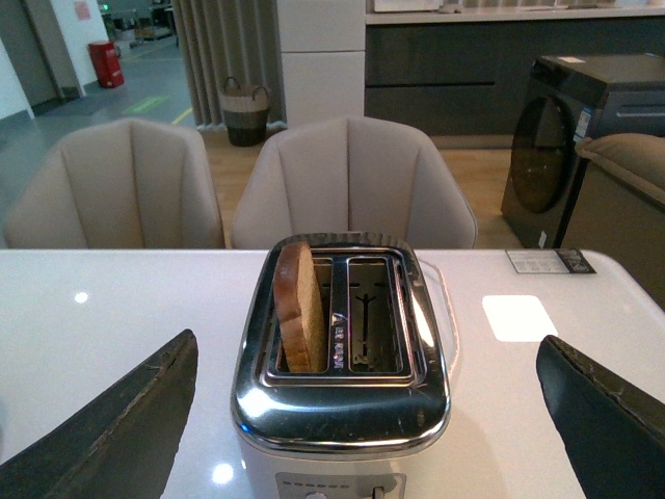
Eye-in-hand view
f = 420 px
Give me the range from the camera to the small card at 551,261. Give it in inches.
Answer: I'd estimate 28.7 inches.
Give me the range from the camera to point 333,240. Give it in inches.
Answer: I'd estimate 16.8 inches.
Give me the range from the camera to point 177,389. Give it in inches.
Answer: I'd estimate 3.4 inches.
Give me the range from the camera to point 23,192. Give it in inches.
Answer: I'd estimate 35.4 inches.
